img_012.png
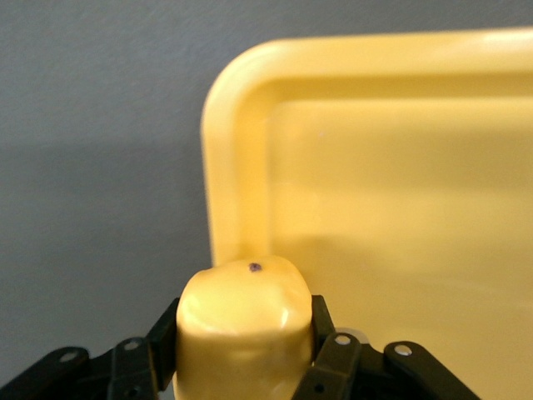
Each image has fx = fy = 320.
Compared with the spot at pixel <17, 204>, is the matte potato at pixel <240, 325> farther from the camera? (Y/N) N
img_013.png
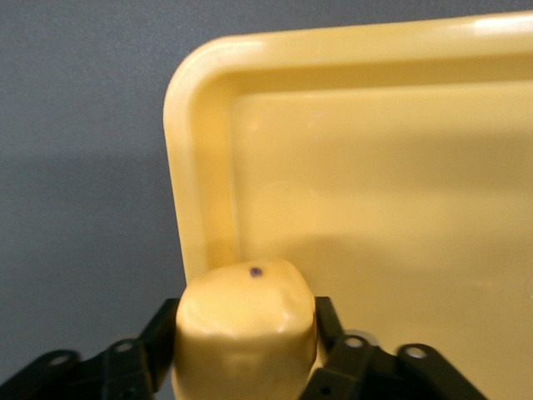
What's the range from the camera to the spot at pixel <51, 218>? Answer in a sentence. It's roughly 0.220 m from the lens.
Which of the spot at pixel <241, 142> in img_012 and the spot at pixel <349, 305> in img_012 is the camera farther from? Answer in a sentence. It's the spot at pixel <349, 305> in img_012.
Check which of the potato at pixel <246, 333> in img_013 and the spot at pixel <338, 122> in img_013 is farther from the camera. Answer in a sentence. It's the spot at pixel <338, 122> in img_013.
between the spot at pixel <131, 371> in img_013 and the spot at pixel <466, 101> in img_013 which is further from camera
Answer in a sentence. The spot at pixel <466, 101> in img_013 sits farther back.
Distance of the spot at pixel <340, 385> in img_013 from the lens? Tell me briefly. 0.085 m, roughly.
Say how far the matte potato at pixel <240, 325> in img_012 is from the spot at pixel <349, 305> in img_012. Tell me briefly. Close to 0.091 m.
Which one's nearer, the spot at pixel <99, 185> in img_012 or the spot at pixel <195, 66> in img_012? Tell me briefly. The spot at pixel <195, 66> in img_012, it seems.
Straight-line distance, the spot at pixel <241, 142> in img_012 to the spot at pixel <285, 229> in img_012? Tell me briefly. Just about 0.057 m.
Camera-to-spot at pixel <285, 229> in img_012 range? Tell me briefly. Roughly 0.181 m.
